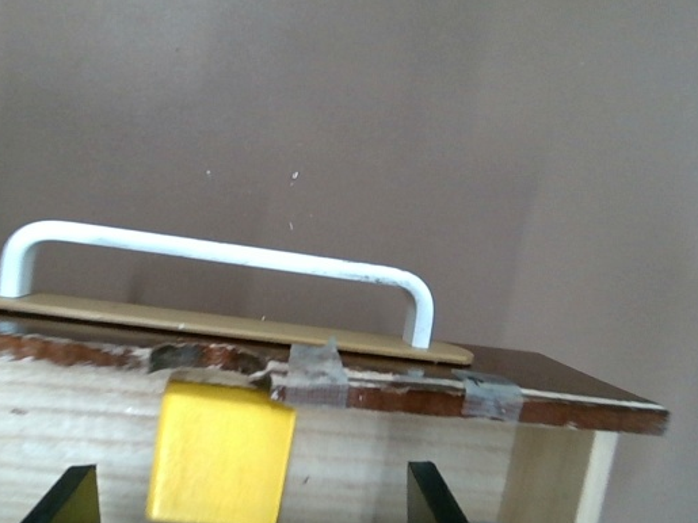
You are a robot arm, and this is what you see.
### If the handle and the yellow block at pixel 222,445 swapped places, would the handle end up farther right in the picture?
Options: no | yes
yes

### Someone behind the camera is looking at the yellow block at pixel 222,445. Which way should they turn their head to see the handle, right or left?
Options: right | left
left

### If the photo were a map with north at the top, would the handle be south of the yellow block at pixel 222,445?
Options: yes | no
no

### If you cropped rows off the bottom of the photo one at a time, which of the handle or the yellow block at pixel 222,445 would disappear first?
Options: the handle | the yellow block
the yellow block

